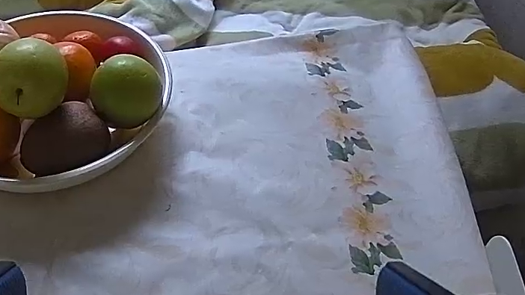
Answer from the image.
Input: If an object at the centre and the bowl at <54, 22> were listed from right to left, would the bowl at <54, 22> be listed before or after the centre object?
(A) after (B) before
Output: (A)
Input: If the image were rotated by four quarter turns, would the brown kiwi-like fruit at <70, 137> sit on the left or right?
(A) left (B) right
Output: (A)
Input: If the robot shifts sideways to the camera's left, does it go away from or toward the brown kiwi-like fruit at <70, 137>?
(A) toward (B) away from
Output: (A)
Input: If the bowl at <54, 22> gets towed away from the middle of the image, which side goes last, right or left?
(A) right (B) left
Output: (A)
